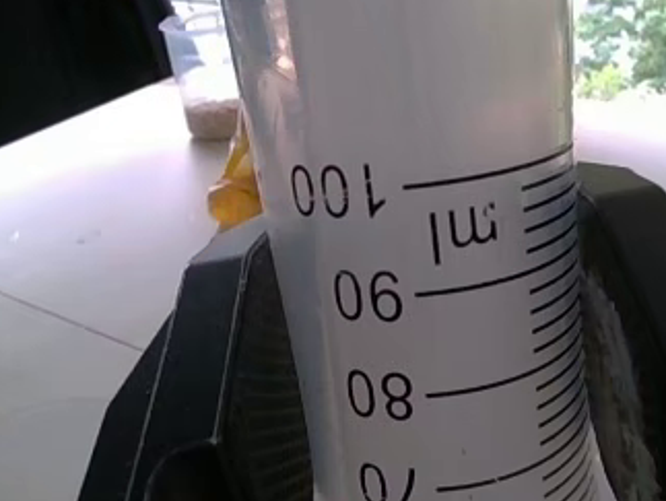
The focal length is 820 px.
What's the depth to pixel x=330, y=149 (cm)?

Looks like 8 centimeters.

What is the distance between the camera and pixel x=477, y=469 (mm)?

Pixel x=477, y=469 sits about 85 millimeters away.

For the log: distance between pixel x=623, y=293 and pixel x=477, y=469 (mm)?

Estimated: 25 millimeters.

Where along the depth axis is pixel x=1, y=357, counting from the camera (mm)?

Its depth is about 424 millimeters.

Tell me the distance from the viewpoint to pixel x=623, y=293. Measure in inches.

It's 3 inches away.

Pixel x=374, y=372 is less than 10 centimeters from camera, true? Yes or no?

yes

